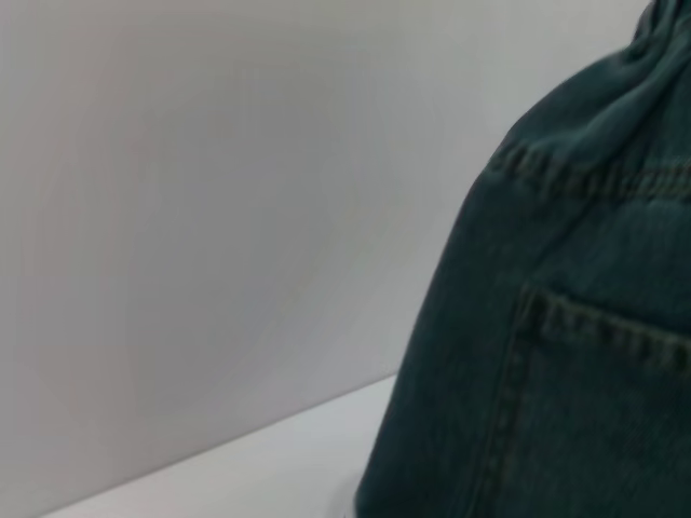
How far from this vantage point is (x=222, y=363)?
0.359 meters

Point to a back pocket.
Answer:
[583,378]

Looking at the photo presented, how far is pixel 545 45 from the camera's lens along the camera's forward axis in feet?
1.498

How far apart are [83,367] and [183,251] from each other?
70mm

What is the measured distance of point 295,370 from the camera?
39.7 centimetres

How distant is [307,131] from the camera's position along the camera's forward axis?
34.6cm

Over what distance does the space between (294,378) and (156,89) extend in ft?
0.625

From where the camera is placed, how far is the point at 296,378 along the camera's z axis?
0.400 m

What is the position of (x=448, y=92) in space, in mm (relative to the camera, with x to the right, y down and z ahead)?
(68, -105, 408)

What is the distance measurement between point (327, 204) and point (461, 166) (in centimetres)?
11.4

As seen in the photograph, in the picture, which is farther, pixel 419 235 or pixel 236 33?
pixel 419 235

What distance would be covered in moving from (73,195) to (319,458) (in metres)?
0.192

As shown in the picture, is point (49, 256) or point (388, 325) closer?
point (49, 256)

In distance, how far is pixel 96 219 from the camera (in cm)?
28.8

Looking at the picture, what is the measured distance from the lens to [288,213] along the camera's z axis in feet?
1.164

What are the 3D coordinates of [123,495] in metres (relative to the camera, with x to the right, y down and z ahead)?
(-0.108, 0.118, 0.335)

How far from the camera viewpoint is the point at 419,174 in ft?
1.355

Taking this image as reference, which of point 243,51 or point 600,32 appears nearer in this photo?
point 243,51
